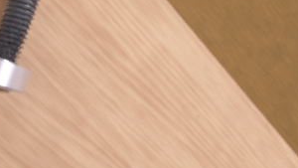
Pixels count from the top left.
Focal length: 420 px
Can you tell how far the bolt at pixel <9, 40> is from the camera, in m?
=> Estimated at 0.201 m.
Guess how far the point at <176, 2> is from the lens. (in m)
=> 1.279 m or so.
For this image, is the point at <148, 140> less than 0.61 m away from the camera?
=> yes
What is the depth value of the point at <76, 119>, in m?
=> Estimated at 0.238 m.
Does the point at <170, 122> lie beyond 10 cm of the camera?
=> yes
